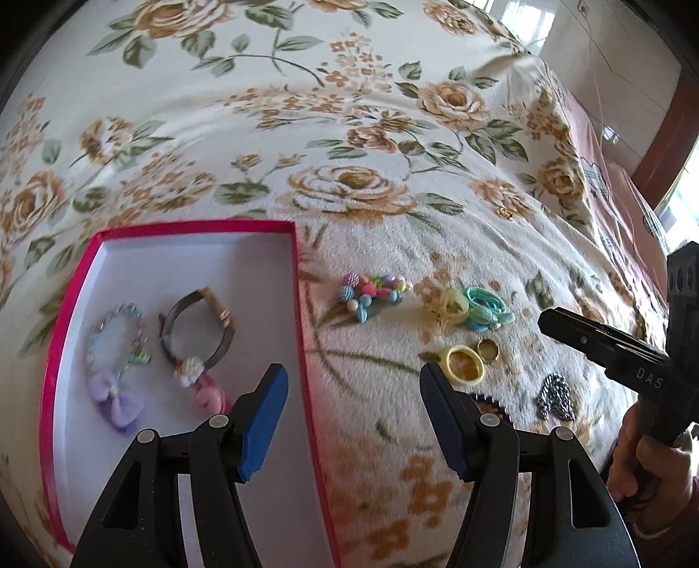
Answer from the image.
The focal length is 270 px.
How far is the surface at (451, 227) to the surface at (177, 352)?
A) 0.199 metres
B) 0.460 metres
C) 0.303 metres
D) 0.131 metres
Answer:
C)
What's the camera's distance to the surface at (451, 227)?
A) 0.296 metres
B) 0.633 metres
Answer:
A)
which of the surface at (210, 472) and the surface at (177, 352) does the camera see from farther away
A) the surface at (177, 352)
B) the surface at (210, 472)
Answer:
A)
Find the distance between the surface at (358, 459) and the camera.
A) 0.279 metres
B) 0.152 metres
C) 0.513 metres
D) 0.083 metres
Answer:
B)
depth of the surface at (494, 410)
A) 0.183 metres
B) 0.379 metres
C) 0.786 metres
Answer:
A)
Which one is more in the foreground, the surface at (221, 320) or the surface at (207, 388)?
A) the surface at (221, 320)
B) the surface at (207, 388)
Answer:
B)
